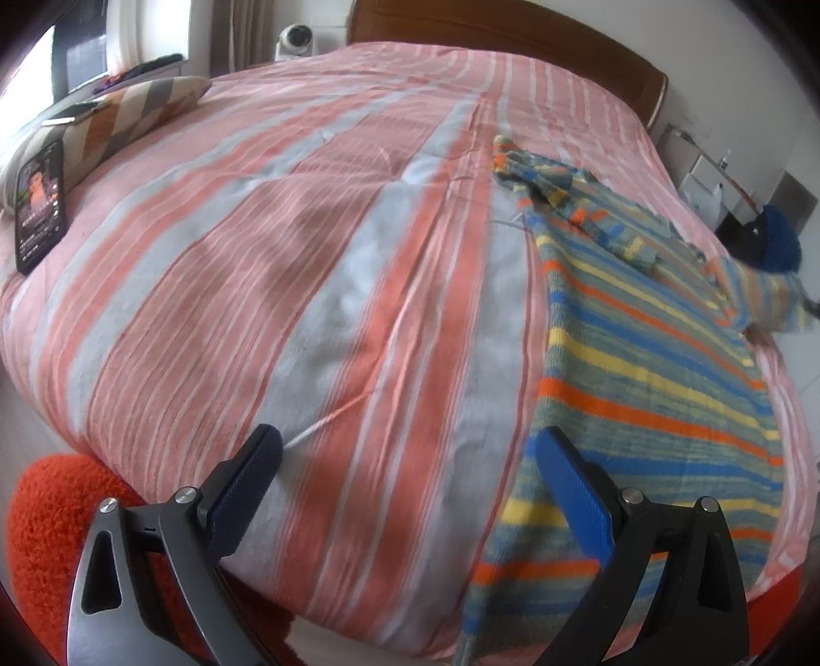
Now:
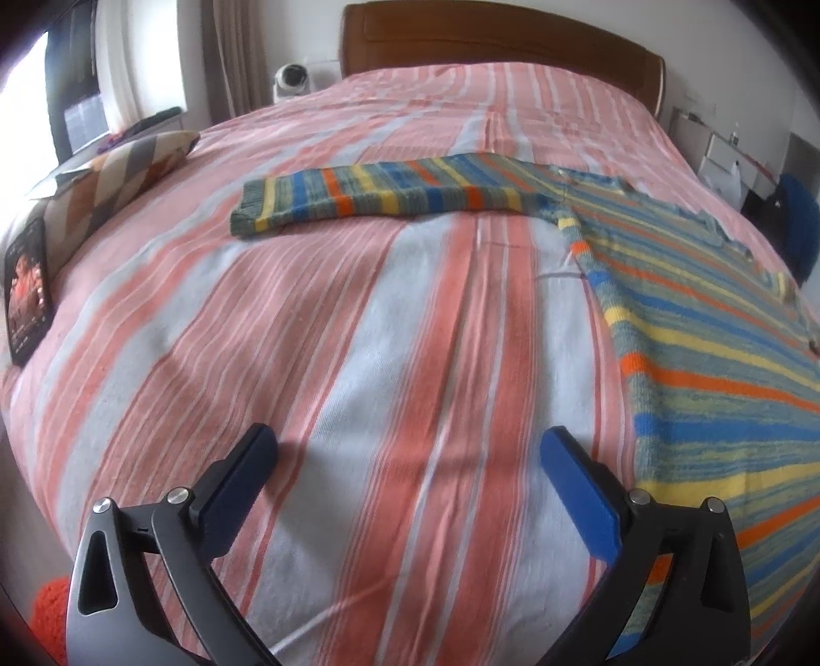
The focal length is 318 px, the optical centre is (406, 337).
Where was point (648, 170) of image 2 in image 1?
[621, 171]
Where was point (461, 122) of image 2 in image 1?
[452, 103]
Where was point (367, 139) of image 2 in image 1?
[366, 107]
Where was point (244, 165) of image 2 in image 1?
[256, 116]
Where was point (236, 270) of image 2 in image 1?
[258, 193]
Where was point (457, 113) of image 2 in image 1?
[451, 95]
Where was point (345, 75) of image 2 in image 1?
[349, 42]
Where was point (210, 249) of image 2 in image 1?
[235, 177]
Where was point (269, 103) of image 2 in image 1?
[270, 60]
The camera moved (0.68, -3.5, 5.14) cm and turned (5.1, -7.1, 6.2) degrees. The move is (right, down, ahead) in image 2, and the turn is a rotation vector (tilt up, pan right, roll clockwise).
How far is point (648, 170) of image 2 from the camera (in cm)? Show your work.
In image 1: (621, 171)
Lens distortion: too large to triangulate
Depth by eye ≈ 45.4 cm
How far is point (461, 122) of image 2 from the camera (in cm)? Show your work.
In image 1: (452, 103)
Lens distortion: too large to triangulate
Depth by eye ≈ 45.9 cm
